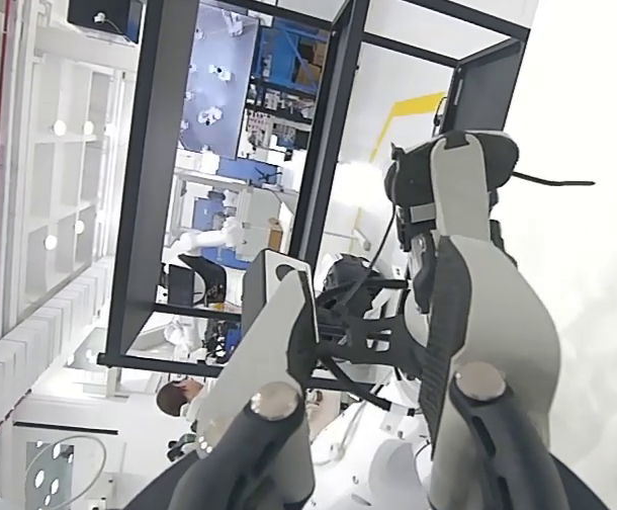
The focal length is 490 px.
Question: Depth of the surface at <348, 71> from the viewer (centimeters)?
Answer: approx. 92.6 cm

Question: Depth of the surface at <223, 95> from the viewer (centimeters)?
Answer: approx. 442.4 cm

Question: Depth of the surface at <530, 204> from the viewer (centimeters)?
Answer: approx. 46.5 cm

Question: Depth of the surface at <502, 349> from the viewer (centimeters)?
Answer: approx. 8.9 cm

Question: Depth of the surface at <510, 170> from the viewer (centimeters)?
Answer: approx. 21.0 cm

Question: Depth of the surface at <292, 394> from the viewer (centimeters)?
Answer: approx. 9.0 cm

